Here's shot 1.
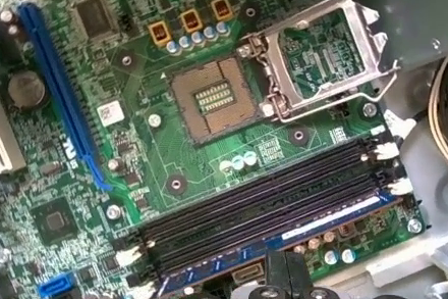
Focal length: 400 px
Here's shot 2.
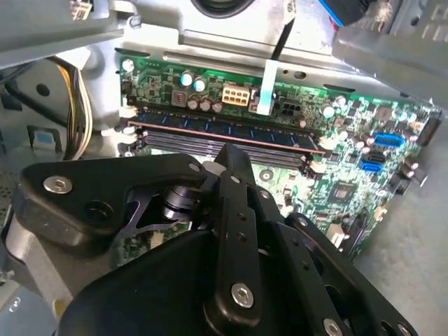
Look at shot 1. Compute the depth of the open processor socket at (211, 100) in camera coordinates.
228 millimeters
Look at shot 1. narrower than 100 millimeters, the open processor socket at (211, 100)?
yes
